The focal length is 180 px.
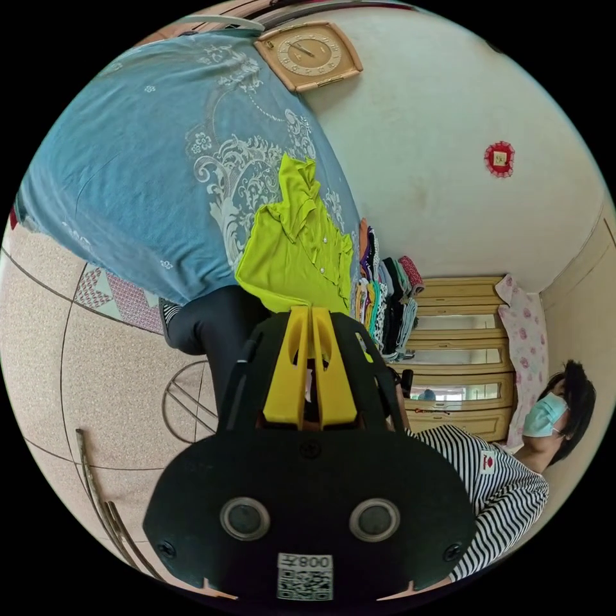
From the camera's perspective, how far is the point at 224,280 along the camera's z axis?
1.102 feet

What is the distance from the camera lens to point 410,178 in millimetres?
935

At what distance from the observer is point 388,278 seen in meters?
1.649

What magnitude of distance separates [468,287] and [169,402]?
2984 millimetres

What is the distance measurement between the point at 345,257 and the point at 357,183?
69.3 cm

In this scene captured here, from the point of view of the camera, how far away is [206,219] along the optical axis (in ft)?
0.821

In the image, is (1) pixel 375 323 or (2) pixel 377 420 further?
(1) pixel 375 323

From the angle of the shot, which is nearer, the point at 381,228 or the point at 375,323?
the point at 375,323

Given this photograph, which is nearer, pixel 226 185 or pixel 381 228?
pixel 226 185

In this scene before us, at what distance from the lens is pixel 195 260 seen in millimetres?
265

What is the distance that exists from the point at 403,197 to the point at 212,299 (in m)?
1.487

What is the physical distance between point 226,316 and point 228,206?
8.47 inches

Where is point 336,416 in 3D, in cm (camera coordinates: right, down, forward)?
(1.0, 3.9, 6.2)

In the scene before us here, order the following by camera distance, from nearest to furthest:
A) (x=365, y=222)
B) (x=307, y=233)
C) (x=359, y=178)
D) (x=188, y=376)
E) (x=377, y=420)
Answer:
(x=377, y=420), (x=307, y=233), (x=188, y=376), (x=359, y=178), (x=365, y=222)

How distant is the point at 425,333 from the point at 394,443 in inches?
91.11

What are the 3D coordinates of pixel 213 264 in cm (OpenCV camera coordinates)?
(-17.2, -8.8, 28.9)

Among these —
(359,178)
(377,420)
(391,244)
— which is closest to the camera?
(377,420)

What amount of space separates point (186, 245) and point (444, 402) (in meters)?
2.447

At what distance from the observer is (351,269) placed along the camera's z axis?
1073 millimetres

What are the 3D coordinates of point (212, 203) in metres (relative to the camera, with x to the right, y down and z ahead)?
(-0.174, -0.197, 0.260)

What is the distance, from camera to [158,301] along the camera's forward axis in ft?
2.003

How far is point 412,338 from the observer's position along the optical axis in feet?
6.417

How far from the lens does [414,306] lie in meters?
1.448
